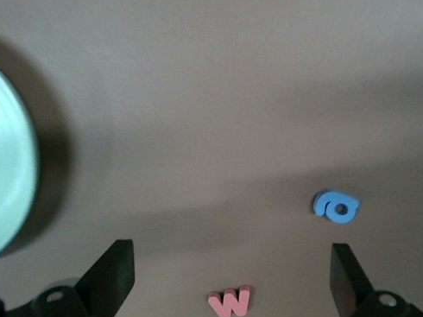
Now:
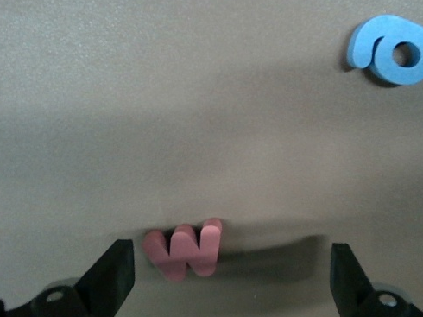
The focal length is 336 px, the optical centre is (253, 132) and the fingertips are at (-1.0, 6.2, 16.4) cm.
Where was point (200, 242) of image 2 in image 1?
[239, 298]
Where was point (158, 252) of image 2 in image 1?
[217, 304]
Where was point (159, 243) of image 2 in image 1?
[217, 299]
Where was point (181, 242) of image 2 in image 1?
[228, 298]
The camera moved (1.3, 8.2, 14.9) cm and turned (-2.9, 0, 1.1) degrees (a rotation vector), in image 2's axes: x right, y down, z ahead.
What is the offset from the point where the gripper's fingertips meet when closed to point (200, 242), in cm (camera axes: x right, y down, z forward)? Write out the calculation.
Match in image 1: (239, 298)
Lens distortion: small
With the camera's turn undone = (239, 298) rotated by (2.9, 0, -1.1) degrees = (242, 278)
Disparity in x = 242 − 200 = 42 px
Pixels from centre = 242 − 253 = -11 px
Depth = (focal length × move right − pixels from centre × move ahead) / disparity = (336 × 1.3 − (-11) × 14.9) / 42 = (436.8 − (-163.9)) / 42 = 600.7 / 42 = 14.3 cm
Right of the camera = (x − centre x) × depth / focal length = (200 − 253) × 14.3 / 336 = -2.3 cm
Down from the camera = (y − centre y) × depth / focal length = (242 − 132) × 14.3 / 336 = 4.7 cm
From the fingertips = (right, down, depth) − fingertips = (-2.3, 4.7, 14.3) − (-1.0, 6.2, 16.4) = (-1.3, -1.5, -2.1) cm
Between the fingers? maybe
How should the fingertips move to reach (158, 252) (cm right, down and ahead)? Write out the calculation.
Match in image 1: (217, 304)
Lens distortion: small
With the camera's turn undone = (217, 304) rotated by (2.9, 0, -1.1) degrees = (221, 284)
Disparity in x = 221 − 158 = 63 px
Pixels from centre = 221 − 253 = -32 px
Depth = (focal length × move right − pixels from centre × move ahead) / disparity = (336 × 1.3 − (-32) × 14.9) / 63 = (436.8 − (-476.8)) / 63 = 913.6 / 63 = 14.5 cm
Right of the camera = (x − centre x) × depth / focal length = (158 − 253) × 14.5 / 336 = -4.1 cm
Down from the camera = (y − centre y) × depth / focal length = (252 − 132) × 14.5 / 336 = 5.2 cm
From the fingertips = (right, down, depth) − fingertips = (-4.1, 5.2, 14.5) − (-1.0, 6.2, 16.4) = (-3.1, -1.0, -1.9) cm
Between the fingers? maybe
